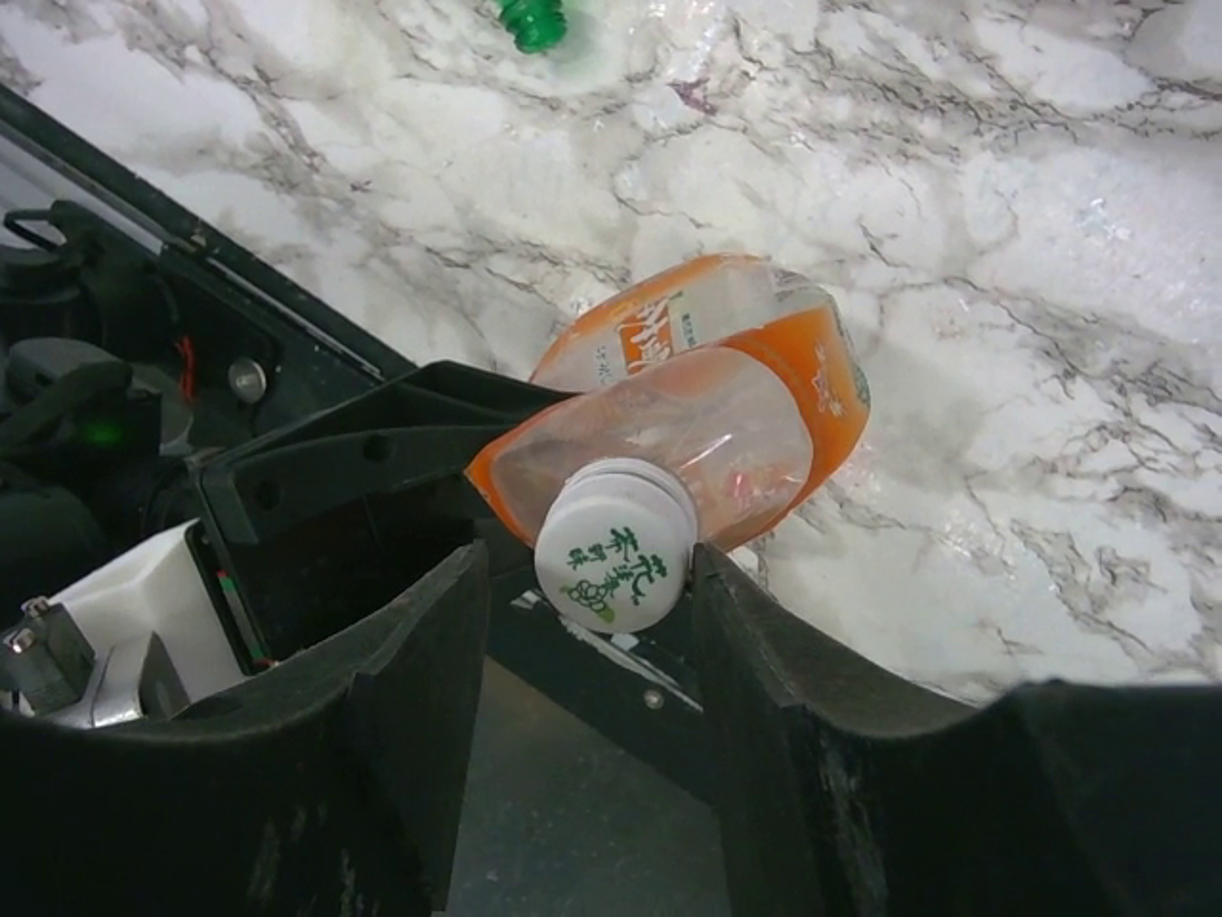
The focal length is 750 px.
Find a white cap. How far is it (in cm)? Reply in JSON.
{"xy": [617, 535], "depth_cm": 14.1}
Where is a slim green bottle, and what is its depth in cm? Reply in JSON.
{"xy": [531, 39], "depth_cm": 35.6}
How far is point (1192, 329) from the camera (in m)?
0.328
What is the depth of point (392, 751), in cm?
8.6
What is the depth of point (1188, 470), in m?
0.344
